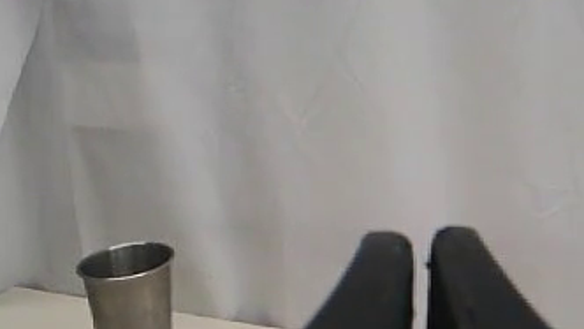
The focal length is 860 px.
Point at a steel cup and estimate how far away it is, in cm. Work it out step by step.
Location: (131, 317)
Endpoints: (94, 319), (171, 319)
Span in pixels = 171 − 94 = 77 px
True span ≈ 7.1 cm
Distance = focal length × true span ÷ span in pixels = 860 × 7.1 ÷ 77 = 79.3 cm
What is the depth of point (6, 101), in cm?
100.9
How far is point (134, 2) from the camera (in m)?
0.955
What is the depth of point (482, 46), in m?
0.810
